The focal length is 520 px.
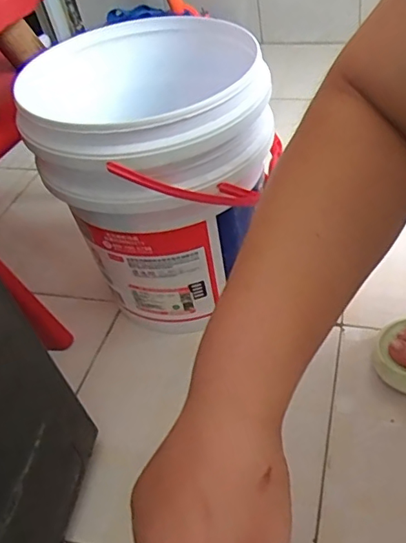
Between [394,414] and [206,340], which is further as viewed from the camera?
[394,414]

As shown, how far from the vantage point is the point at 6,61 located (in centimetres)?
66.6

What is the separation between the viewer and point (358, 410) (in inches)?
22.07

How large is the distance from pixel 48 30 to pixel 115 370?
46.32 inches

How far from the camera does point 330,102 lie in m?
0.303

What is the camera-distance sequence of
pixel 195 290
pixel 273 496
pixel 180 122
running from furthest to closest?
1. pixel 195 290
2. pixel 180 122
3. pixel 273 496

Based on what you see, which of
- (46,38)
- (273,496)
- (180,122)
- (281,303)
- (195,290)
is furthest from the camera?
(46,38)

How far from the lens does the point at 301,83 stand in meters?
1.204

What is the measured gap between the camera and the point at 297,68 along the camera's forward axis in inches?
48.24

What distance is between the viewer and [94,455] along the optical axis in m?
0.565

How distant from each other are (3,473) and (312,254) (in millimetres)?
288

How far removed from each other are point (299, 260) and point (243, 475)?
10.8 centimetres

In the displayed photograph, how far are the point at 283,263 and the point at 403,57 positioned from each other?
12.6cm

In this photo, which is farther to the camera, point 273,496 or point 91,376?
point 91,376

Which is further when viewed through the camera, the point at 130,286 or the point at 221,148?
the point at 130,286

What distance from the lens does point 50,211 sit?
0.944 metres

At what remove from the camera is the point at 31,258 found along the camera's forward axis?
33.17 inches

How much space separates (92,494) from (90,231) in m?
0.275

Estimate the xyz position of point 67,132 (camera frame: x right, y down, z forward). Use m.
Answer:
(-0.120, -0.124, 0.468)

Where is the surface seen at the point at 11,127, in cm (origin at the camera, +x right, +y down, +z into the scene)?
(-20.5, -15.5, 57.0)

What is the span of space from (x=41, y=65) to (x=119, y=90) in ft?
0.302

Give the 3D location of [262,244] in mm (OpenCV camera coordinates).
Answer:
(33, -15, 278)

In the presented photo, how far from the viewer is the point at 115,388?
62.3 cm
